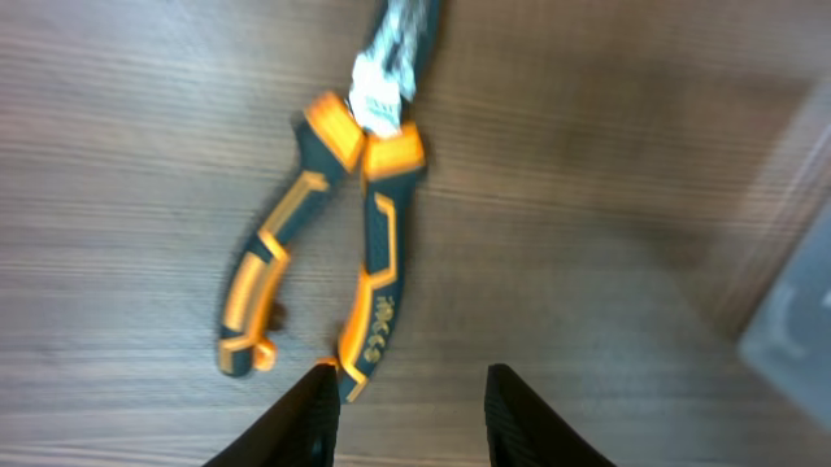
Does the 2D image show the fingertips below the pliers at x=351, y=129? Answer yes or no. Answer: yes
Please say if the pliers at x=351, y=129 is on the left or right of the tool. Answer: left
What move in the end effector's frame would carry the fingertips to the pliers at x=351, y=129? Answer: left by 0.019 m, up by 0.045 m, forward by 0.056 m
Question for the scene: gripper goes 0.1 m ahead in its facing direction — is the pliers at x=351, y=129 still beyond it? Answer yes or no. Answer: no
